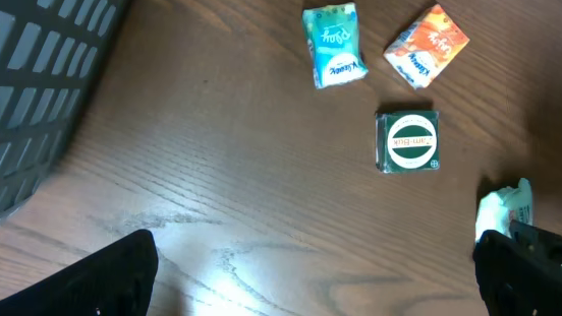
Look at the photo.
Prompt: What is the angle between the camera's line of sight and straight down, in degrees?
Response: 9

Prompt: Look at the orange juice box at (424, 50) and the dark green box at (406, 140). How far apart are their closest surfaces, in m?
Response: 0.025

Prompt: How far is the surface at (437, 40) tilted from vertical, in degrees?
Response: 79

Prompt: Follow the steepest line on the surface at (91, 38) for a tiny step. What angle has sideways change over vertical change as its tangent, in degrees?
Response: 8

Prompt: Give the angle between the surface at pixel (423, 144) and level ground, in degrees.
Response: 2

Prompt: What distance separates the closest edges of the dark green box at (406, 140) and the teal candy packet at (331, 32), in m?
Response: 0.043

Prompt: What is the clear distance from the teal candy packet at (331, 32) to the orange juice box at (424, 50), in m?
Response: 0.030

